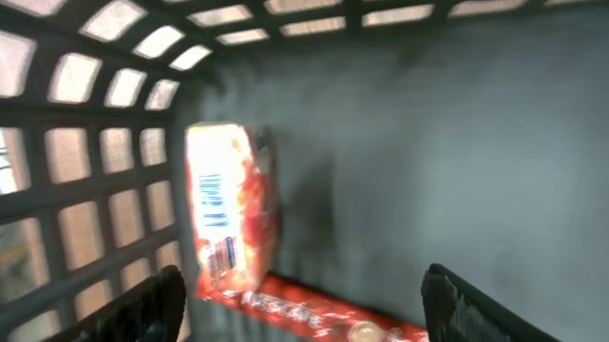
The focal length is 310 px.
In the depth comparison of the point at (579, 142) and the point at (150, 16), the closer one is the point at (150, 16).
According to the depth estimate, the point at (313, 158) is 17 cm from the camera.
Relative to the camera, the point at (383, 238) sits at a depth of 17 cm.
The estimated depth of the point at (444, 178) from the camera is 16 cm.
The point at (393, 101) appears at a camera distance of 16 cm.
